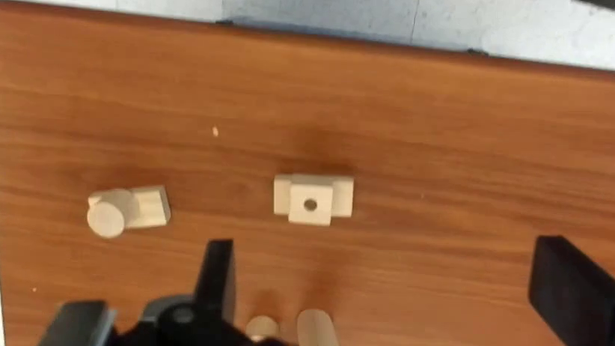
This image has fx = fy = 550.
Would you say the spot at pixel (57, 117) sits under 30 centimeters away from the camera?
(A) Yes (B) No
B
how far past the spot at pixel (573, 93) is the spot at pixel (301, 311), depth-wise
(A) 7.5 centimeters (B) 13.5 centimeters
A
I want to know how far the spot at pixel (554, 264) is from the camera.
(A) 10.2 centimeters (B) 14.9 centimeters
B
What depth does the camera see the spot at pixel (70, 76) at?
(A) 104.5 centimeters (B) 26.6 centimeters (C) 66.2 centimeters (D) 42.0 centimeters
D
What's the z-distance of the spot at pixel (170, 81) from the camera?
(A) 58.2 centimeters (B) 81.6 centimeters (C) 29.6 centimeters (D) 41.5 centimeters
D
